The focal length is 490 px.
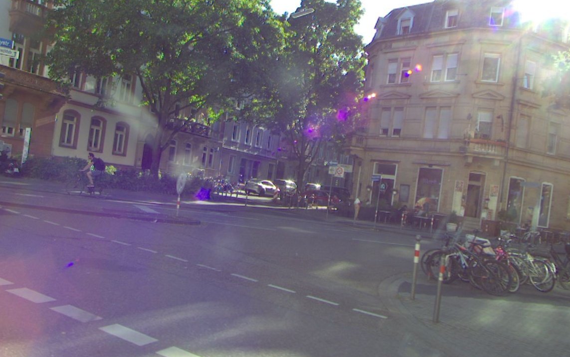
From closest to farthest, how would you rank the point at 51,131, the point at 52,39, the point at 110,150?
the point at 52,39 → the point at 51,131 → the point at 110,150

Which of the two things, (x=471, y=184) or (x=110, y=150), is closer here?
(x=471, y=184)

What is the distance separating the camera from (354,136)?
1456 inches

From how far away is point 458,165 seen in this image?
32024mm

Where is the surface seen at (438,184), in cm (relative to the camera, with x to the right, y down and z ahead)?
(1113, 40, 3718)

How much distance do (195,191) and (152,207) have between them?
23.1 feet

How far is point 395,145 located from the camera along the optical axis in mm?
35281

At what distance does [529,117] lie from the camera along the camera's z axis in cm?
3283

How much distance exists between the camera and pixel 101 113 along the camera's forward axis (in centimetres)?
3470

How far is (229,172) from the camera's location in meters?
51.6

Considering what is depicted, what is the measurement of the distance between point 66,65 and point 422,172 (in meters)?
24.0

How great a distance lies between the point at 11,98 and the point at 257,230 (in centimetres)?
2086

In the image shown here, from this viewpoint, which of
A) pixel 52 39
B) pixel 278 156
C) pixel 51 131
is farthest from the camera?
pixel 278 156

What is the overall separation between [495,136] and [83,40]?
24.8 m

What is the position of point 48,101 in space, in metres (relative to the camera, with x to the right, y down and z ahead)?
(-14.87, -4.65, 29.67)

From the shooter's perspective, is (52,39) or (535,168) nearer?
(52,39)

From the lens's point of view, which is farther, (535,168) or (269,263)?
(535,168)

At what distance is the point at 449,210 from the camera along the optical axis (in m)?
32.1

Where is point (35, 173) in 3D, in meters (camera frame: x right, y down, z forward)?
(-12.11, -0.23, 22.86)

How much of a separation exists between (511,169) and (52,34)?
28.5 metres

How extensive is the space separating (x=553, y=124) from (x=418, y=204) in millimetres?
10069

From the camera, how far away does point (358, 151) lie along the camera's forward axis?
3712cm

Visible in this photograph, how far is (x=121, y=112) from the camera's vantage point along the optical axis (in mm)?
36409
